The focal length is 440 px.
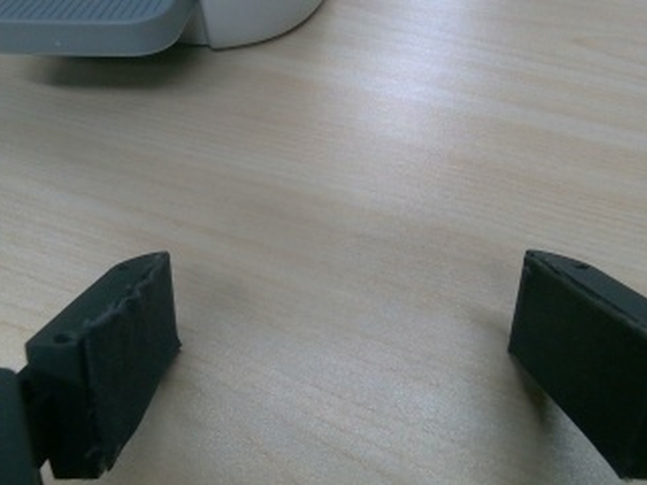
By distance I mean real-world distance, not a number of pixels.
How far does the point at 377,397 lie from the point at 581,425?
0.041 metres

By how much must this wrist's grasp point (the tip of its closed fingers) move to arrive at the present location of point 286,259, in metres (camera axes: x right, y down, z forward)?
(-0.014, -0.002, 0.008)

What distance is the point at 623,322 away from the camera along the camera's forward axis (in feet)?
0.214

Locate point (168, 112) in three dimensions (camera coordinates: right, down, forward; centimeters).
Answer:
(-5.5, -4.6, 15.3)

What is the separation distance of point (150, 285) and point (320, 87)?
0.115 metres

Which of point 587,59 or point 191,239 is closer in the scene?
point 191,239

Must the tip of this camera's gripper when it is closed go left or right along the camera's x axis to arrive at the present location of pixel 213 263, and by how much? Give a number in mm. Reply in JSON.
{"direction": "left", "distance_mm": 33}

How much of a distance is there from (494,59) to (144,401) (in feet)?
0.581

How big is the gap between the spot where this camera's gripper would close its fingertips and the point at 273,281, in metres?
0.018

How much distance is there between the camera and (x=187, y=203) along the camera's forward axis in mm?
130

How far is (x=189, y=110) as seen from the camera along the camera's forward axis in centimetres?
15.4

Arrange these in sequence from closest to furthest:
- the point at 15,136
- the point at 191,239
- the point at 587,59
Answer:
the point at 191,239 < the point at 15,136 < the point at 587,59

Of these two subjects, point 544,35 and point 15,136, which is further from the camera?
point 544,35

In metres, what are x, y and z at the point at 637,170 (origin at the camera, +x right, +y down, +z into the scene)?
(0.102, -0.023, 0.147)

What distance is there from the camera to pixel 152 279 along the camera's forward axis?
0.076 metres

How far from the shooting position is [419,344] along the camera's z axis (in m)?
0.109

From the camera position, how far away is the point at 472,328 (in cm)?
11.2

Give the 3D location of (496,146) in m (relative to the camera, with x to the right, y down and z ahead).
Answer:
(0.058, -0.032, 0.150)

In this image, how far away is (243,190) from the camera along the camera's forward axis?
0.134m

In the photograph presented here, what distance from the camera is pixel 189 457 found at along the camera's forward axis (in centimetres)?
9.1

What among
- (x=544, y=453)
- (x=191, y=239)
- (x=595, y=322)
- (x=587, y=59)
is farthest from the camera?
(x=587, y=59)

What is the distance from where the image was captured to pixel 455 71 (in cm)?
17.4

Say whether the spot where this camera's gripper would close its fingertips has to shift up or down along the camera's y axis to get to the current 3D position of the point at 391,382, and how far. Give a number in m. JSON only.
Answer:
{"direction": "down", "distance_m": 0.026}

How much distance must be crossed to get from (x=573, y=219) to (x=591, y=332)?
0.241 ft

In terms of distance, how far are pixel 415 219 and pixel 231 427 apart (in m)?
0.076

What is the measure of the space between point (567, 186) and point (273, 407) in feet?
0.367

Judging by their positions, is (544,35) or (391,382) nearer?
(391,382)
